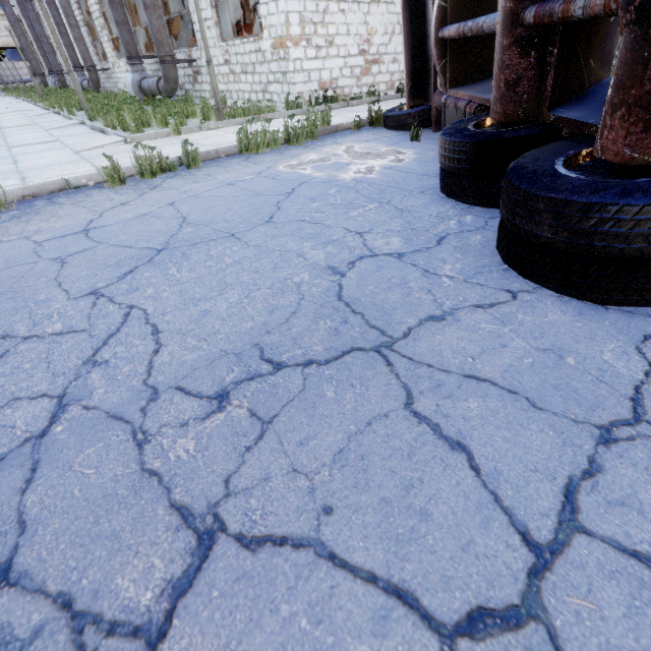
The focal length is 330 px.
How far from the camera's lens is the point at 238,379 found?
62.6 inches

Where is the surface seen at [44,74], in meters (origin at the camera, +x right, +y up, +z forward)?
(-31.94, 28.48, 36.97)

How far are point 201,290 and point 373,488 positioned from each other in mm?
1708

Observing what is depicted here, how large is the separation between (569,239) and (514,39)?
2.02 metres

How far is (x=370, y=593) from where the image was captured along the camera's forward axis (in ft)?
3.06

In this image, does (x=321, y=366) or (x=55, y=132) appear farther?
(x=55, y=132)

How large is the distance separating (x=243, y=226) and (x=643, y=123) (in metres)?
2.80

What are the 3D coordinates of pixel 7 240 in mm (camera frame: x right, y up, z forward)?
(-3061, 818, 3135)

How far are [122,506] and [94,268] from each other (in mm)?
2130

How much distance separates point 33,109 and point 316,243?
2204 centimetres

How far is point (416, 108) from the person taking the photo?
6.33m

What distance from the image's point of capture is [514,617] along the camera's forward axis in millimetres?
876

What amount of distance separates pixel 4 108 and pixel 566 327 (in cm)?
2777

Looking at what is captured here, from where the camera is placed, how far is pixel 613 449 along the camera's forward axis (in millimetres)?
1223

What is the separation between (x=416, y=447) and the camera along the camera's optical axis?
1.27 m

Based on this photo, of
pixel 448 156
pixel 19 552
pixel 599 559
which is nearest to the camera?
pixel 599 559

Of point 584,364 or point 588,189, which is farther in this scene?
point 588,189

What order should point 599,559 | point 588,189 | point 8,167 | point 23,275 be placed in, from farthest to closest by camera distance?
point 8,167 → point 23,275 → point 588,189 → point 599,559

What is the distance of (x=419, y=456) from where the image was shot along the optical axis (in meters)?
1.24

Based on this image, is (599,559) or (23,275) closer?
(599,559)

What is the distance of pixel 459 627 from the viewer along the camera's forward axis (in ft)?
2.85

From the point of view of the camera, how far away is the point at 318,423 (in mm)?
1376

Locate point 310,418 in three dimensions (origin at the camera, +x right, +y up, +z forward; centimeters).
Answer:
(-6, -40, 140)
